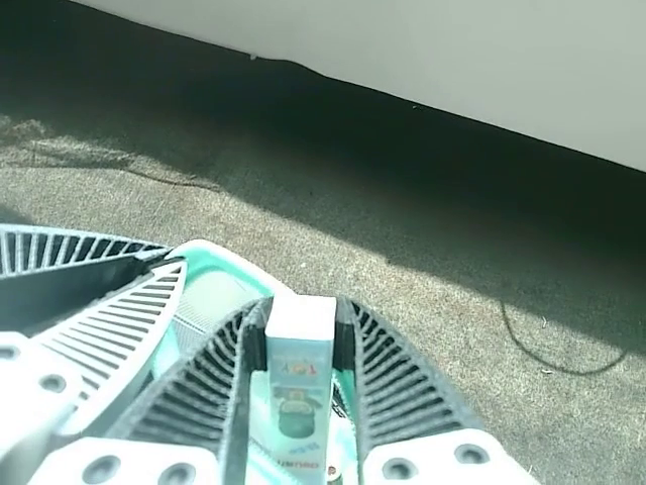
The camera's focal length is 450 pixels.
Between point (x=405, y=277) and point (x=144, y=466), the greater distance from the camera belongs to point (x=405, y=277).
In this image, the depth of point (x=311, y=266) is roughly 33 cm.
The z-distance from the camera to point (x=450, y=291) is 32 cm.
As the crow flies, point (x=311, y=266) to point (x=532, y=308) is 15 cm.
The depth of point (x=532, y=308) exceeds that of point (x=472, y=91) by 6 cm.
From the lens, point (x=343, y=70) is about 28 cm away.
